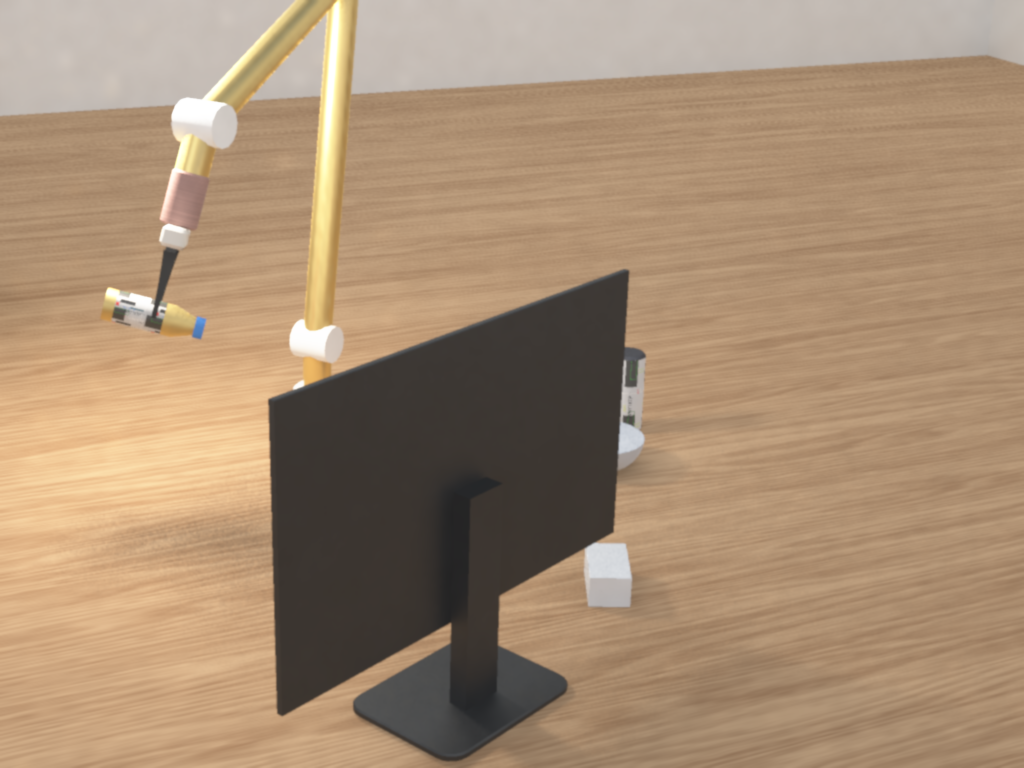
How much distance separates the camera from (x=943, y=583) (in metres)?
2.212

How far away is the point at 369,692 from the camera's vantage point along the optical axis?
190.3cm

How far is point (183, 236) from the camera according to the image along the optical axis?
7.225 ft

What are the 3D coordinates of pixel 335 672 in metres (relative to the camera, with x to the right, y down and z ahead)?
(-0.186, 0.303, 1.714)

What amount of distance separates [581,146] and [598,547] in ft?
8.046

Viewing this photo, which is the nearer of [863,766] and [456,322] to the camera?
[863,766]

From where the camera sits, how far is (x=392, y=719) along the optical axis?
1852 millimetres

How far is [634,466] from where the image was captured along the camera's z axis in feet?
8.316

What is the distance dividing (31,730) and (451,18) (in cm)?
359.4

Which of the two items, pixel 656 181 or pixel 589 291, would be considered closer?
pixel 589 291

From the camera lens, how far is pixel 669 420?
2709mm

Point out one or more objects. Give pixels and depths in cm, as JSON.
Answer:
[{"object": "bottle", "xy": [142, 313], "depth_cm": 223.9}, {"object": "monitor", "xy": [443, 511], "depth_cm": 178.5}]

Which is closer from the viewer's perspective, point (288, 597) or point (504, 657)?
point (288, 597)

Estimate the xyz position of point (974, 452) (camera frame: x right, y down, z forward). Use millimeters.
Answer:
(744, 110, 2624)

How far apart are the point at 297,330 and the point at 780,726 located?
113.1 centimetres

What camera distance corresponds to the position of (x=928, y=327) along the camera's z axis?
10.425ft

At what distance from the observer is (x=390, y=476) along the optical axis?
1.699 m

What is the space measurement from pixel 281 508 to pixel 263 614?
535 millimetres
